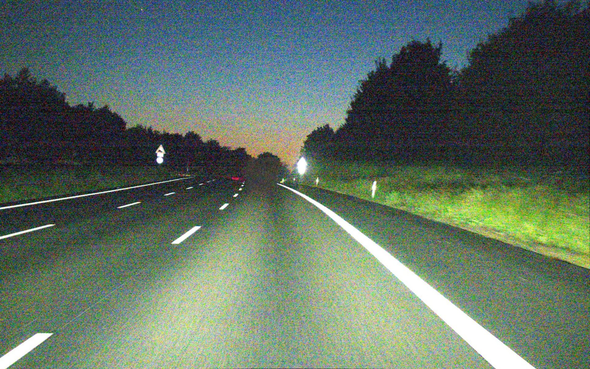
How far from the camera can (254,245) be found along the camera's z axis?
20656 mm

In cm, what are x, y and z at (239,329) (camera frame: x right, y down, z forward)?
(-51, 140, 999)

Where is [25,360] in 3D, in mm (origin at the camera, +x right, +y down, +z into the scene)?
(-2109, 1407, 8318)

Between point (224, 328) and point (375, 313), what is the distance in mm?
1932

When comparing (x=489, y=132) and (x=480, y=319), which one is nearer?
(x=480, y=319)

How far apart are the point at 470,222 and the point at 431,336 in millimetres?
19895

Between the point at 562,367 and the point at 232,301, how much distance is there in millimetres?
4677

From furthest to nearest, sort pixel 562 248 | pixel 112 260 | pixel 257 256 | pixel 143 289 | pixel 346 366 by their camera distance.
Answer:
pixel 562 248
pixel 257 256
pixel 112 260
pixel 143 289
pixel 346 366

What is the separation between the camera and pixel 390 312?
1125 centimetres

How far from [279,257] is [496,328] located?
8.27m

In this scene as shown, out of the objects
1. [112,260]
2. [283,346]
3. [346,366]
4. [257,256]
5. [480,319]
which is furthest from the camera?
[257,256]

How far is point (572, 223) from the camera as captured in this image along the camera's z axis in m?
22.3

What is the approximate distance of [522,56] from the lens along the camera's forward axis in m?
47.0

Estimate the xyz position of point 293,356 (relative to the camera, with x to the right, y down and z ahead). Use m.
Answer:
(0.00, 1.43, 8.62)

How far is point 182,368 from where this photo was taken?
8083 mm

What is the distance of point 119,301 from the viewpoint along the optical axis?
1198 centimetres

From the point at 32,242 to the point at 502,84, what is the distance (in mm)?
29034

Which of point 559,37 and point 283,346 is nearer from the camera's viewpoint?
point 283,346

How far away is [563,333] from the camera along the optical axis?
983 centimetres

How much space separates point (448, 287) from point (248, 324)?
4.04 meters

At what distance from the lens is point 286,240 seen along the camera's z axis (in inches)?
870

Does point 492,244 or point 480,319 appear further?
point 492,244

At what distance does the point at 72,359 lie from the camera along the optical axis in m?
8.49
